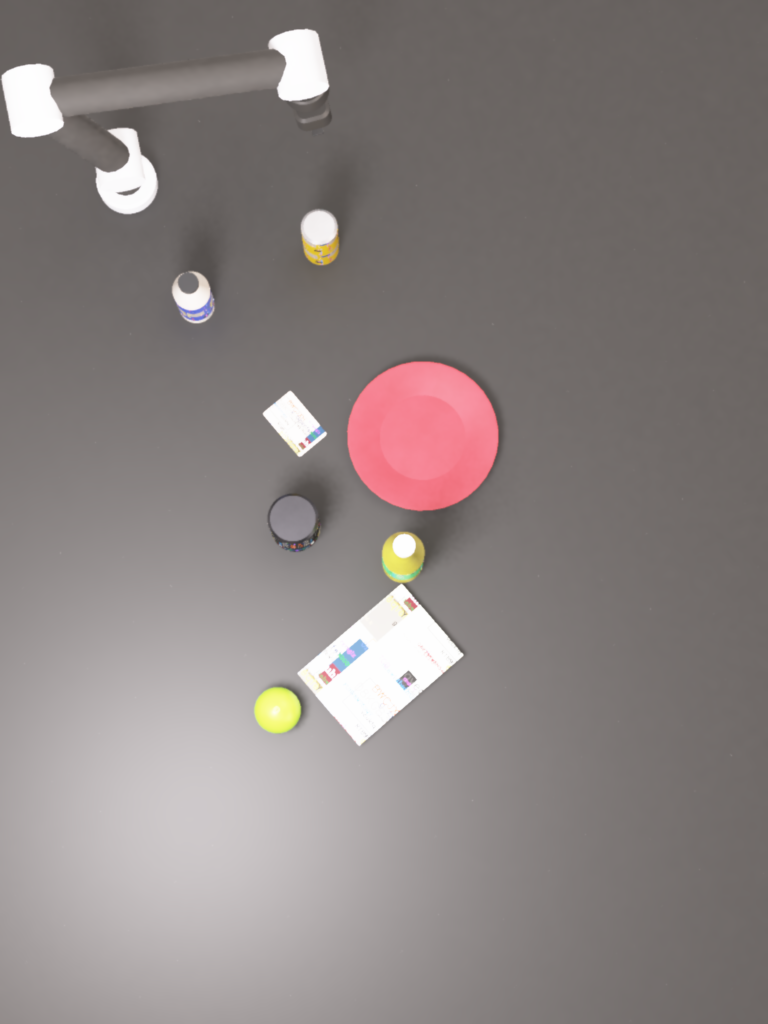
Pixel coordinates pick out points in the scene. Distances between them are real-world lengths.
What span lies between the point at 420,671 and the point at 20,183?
0.957 m

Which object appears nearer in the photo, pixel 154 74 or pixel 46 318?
pixel 154 74

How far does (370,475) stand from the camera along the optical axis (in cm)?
331.1

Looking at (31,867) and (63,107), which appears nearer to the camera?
(63,107)

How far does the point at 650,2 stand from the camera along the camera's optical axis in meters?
3.420

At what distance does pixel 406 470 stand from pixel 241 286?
37.5 centimetres

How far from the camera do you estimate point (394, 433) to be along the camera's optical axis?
3331mm

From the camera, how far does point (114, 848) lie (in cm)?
325.8

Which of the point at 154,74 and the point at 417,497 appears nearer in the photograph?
the point at 154,74

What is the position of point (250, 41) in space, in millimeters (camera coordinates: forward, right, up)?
(3411, -204, 721)

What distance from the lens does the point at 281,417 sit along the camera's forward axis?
10.948 ft

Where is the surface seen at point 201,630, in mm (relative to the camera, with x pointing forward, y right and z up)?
(3298, -270, -175)

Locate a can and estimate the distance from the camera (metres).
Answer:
[320,236], 3.235 metres

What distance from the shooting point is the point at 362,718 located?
326.9 centimetres

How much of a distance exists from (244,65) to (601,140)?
675mm

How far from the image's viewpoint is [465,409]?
3.331m

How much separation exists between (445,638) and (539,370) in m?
0.429

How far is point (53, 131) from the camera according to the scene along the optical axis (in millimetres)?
2942
